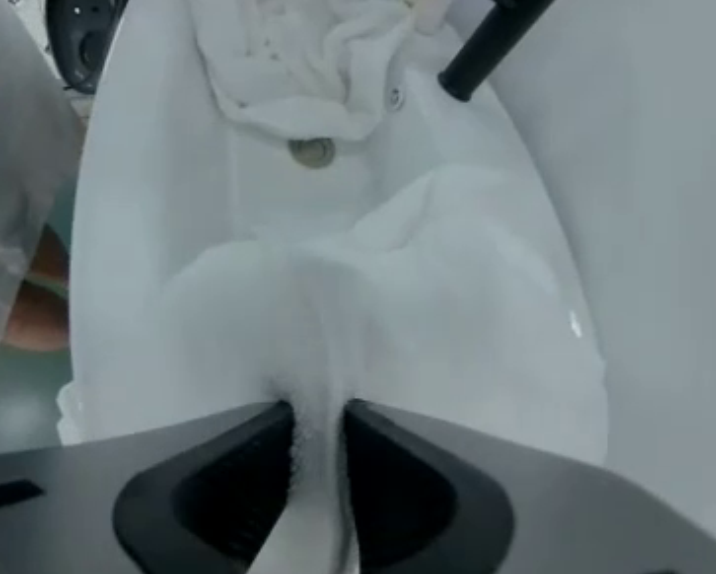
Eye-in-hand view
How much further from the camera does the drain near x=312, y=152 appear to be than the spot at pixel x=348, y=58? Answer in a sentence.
From the camera, the drain near x=312, y=152 is more distant than the spot at pixel x=348, y=58 by 6.1 centimeters.
